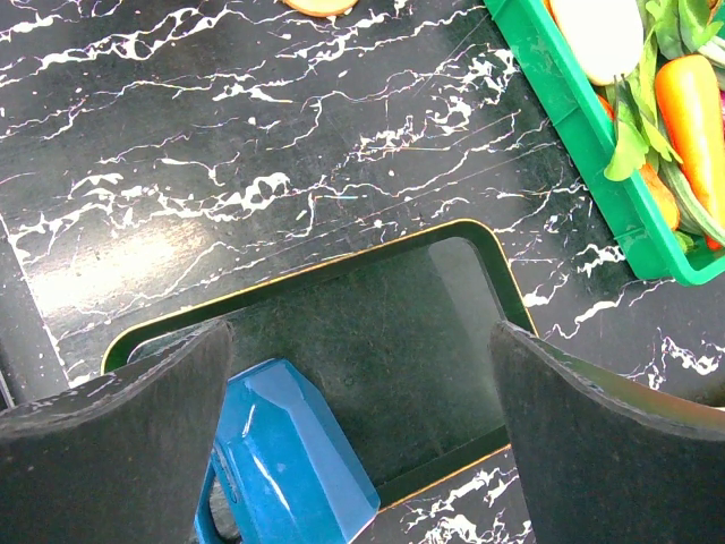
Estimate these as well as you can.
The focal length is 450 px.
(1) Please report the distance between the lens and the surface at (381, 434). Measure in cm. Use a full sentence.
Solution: The z-distance from the camera to the surface at (381, 434) is 34.1 cm.
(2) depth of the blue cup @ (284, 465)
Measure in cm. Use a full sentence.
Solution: The depth of the blue cup @ (284, 465) is 24.9 cm.
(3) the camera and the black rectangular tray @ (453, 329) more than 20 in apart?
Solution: no
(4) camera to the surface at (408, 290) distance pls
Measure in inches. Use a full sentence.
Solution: From the lens, the surface at (408, 290) is about 14.6 in away.
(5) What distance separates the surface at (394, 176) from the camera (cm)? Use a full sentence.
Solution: From the lens, the surface at (394, 176) is about 39.1 cm away.
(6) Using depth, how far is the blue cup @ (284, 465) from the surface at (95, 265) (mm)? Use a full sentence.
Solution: distance from the blue cup @ (284, 465) to the surface at (95, 265) is roughly 204 mm
